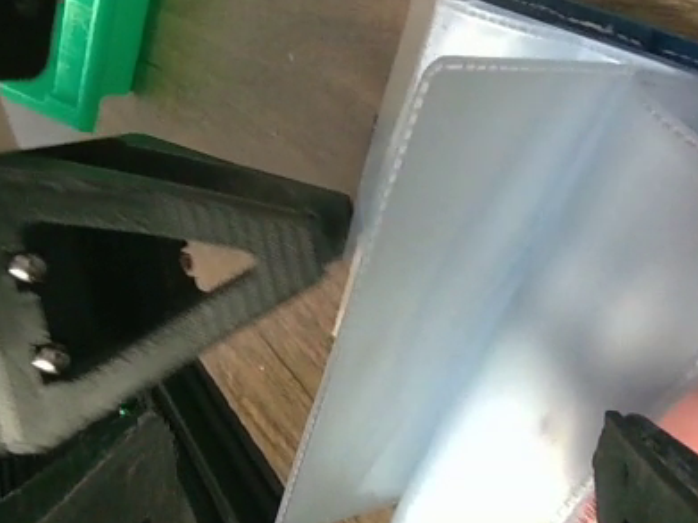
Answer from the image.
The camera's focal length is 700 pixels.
**Question:** Would the surface at [156, 249] be more than 0.5 m from the camera in this shot? (yes/no)
**Answer:** No.

**Question:** Tell me the distance between the camera and the surface at [90, 498]. Round it.
**Answer:** The surface at [90, 498] has a depth from the camera of 0.07 m.

**Question:** Find the distance between the surface at [77, 41] and the camera. Round it.
**Answer:** The image puts the surface at [77, 41] at a depth of 0.36 m.

**Question:** I want to know how far the surface at [579, 138] is from the camera. Round it.
**Answer:** The camera is separated from the surface at [579, 138] by 0.11 m.

**Question:** Does the camera see the surface at [336, 6] from a shorter distance than the surface at [70, 477]? (yes/no)
**Answer:** No.

**Question:** How far does the surface at [113, 507] lie from the point of view of this shot? Round it.
**Answer:** From where the picture was taken, the surface at [113, 507] is about 0.08 m away.

